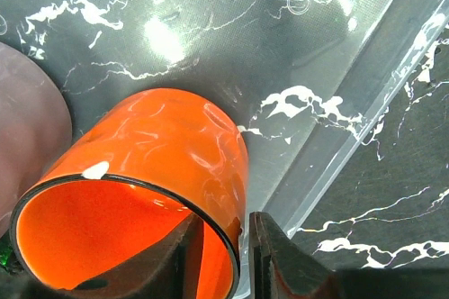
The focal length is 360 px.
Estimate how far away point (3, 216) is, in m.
0.143
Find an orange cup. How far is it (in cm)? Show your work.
Pixel: (165, 158)
Opposite edges: (48, 173), (243, 217)
Apparent size = sqrt((243 - 48)**2 + (217 - 173)**2) = 200 px
Real size ~ 7.2 cm
Depth = focal length * real size / apparent size = 360 * 7.2 / 200 = 13.0 cm
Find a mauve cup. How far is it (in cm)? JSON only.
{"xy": [13, 115], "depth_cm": 15.2}
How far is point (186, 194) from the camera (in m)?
0.119
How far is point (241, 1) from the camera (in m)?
0.161
